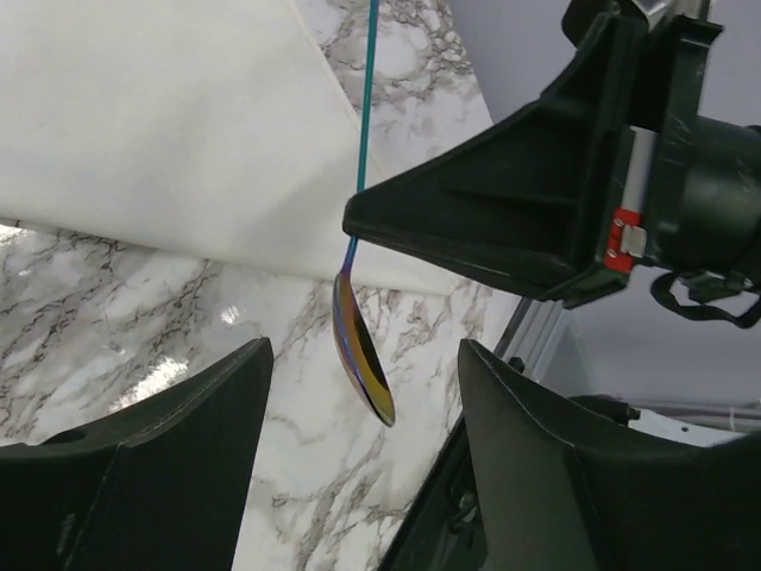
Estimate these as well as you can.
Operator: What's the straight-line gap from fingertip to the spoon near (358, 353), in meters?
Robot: 0.010 m.
